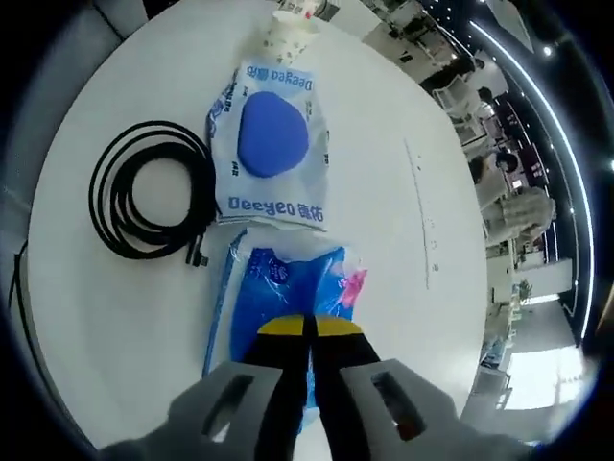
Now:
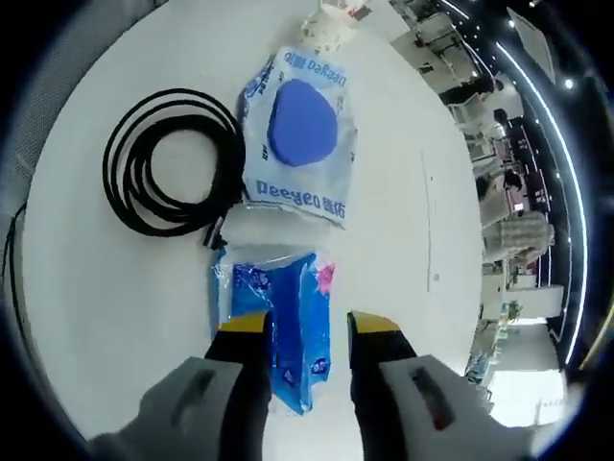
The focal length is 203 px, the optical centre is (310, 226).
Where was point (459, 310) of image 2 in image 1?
[461, 300]
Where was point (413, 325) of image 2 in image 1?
[415, 319]
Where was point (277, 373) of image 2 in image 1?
hidden
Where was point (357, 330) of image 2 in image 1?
on the gripper
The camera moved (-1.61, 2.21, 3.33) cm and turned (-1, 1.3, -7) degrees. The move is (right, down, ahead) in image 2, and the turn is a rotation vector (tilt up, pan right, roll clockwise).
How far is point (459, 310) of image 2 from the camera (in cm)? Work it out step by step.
In image 1: (461, 300)
Lens distortion: too large to triangulate
Depth by eye ≈ 40.2 cm
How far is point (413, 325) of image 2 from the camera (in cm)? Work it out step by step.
In image 1: (415, 319)
Lens distortion: too large to triangulate
Depth by eye ≈ 26.9 cm
